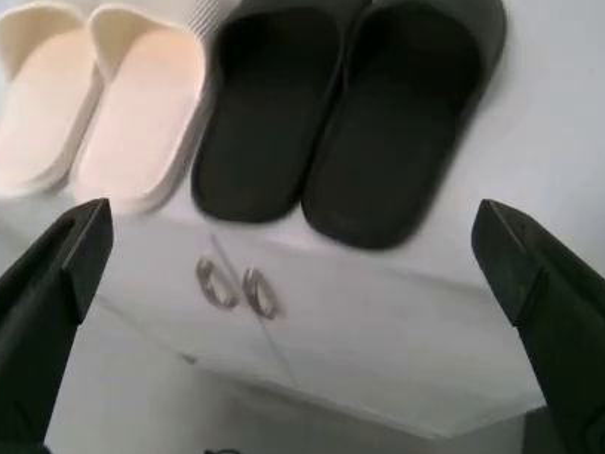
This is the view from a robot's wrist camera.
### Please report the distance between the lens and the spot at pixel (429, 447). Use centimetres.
87

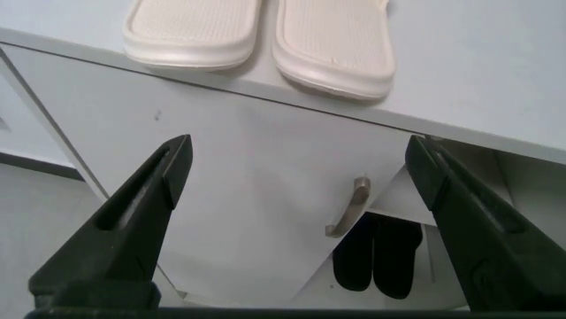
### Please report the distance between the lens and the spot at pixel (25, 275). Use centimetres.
67

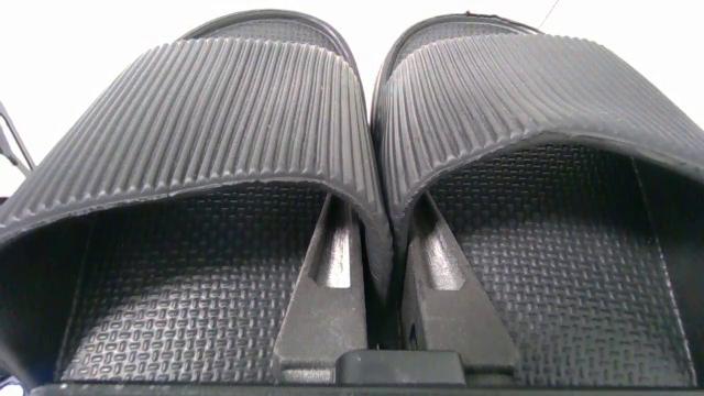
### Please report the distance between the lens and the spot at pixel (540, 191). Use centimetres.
11

